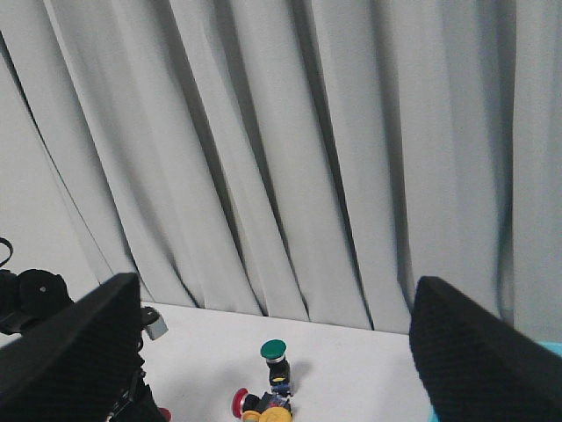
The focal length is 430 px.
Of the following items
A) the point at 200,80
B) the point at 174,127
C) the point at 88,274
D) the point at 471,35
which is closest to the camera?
the point at 471,35

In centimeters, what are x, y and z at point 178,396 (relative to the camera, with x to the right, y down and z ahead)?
(-15.5, 30.6, 68.2)

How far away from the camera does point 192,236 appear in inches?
32.12

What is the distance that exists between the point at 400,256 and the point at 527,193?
0.640ft

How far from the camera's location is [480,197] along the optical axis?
0.545m

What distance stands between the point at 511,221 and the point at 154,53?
56.5cm

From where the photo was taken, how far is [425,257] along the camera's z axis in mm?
604

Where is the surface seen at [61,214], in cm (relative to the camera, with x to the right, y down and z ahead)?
(-48.7, 3.2, 98.2)

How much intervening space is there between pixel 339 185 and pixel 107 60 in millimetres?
446

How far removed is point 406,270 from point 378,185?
5.85 inches

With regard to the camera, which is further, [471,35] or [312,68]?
[312,68]

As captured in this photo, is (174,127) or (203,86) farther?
(174,127)

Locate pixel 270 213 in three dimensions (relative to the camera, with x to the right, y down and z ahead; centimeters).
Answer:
(-1.3, 2.0, 71.0)

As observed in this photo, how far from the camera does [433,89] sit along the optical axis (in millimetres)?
507

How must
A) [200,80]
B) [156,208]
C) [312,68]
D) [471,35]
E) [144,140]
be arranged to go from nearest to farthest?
1. [471,35]
2. [312,68]
3. [200,80]
4. [144,140]
5. [156,208]

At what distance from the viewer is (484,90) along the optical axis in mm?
506

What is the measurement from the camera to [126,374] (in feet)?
0.347

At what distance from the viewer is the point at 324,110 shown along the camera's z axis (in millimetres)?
608

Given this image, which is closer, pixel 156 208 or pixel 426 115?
pixel 426 115

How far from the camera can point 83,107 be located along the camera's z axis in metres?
0.776

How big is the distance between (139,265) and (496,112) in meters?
0.730

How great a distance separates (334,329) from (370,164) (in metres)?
0.315

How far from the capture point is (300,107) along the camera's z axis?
0.596m
